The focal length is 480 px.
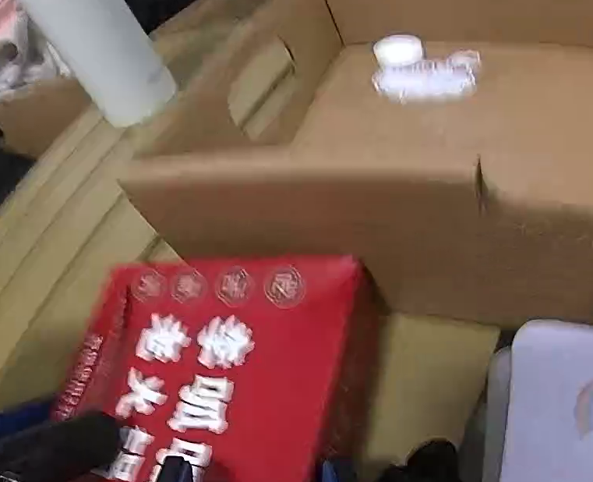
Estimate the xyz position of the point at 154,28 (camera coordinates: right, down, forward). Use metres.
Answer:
(-0.163, -0.268, 0.532)

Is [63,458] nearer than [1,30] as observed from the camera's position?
Yes

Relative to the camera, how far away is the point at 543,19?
0.793ft

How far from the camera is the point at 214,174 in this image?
144 mm

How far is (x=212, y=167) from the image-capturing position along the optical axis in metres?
0.144

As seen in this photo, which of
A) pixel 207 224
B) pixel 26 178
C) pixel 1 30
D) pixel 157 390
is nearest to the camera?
pixel 157 390

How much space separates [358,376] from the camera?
14.0 cm

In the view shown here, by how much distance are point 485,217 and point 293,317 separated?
0.063 m

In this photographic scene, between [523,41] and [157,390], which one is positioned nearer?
[157,390]

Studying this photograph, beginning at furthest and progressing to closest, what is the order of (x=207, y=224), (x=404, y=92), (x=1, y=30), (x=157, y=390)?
(x=1, y=30), (x=404, y=92), (x=207, y=224), (x=157, y=390)

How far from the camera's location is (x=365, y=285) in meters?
0.149

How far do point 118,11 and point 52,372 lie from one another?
255 millimetres

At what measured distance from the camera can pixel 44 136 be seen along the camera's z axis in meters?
0.668

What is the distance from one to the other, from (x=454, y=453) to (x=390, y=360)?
5.3 cm

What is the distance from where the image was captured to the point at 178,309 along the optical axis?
15.8 centimetres

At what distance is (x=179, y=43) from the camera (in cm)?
46.9

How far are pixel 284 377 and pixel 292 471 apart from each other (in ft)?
0.089

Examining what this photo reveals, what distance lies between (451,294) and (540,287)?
0.030 meters

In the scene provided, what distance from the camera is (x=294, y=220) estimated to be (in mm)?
150

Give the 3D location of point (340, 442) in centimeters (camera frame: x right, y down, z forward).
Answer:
(1.3, 5.6, 12.7)

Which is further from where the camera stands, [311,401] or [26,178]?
[26,178]

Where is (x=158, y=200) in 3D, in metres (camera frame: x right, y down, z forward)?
(-0.048, -0.015, 0.164)

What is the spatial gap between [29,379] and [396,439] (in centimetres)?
18.6
